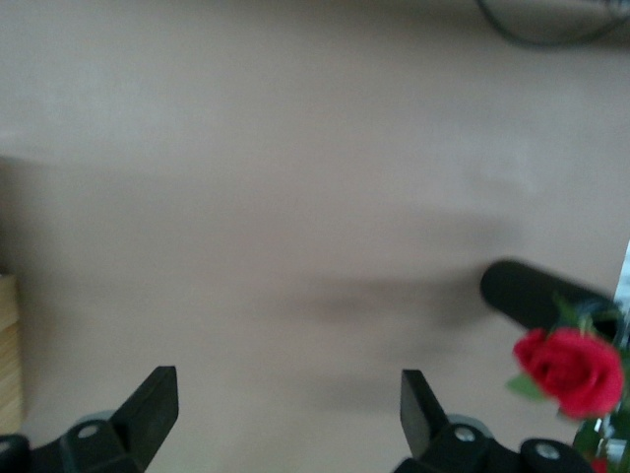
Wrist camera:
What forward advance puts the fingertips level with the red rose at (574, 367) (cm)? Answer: 13.5 centimetres.
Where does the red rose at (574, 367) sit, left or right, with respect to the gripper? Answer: Right.
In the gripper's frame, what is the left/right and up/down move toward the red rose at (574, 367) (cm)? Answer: Right 22.1 centimetres; down 6.2 centimetres.
